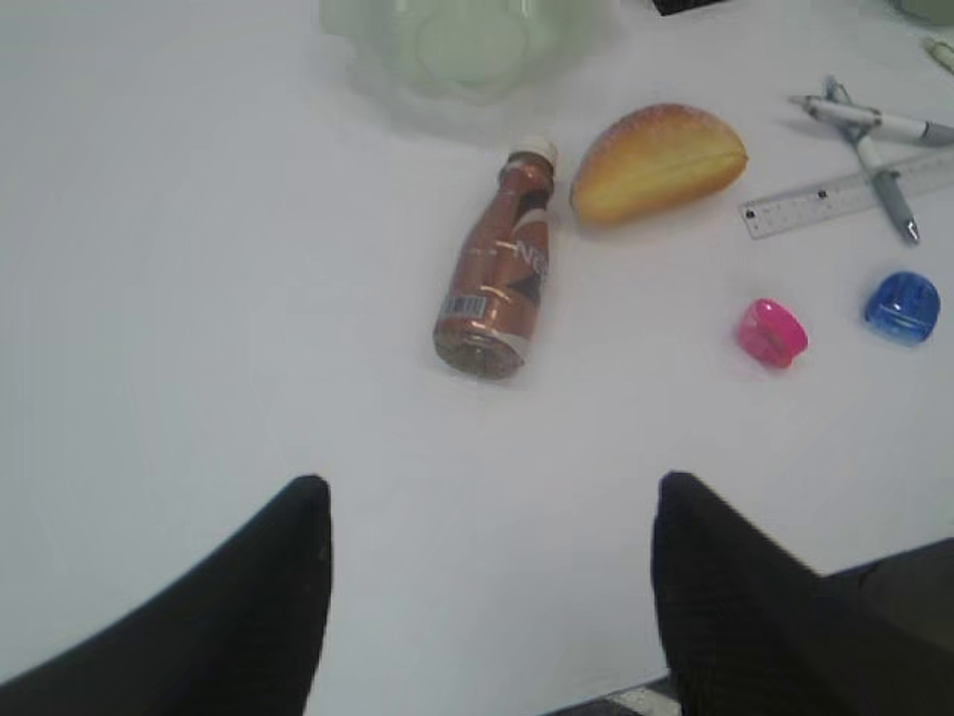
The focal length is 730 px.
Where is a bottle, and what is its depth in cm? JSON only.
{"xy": [492, 305], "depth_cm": 41.6}
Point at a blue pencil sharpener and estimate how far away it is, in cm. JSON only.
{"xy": [902, 312], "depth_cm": 45.0}
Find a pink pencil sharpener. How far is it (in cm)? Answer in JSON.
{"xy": [769, 334], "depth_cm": 43.0}
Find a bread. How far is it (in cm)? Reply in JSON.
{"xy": [667, 155], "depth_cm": 46.0}
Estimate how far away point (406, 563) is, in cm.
41.3
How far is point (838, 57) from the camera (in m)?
0.57
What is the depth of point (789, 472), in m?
0.43
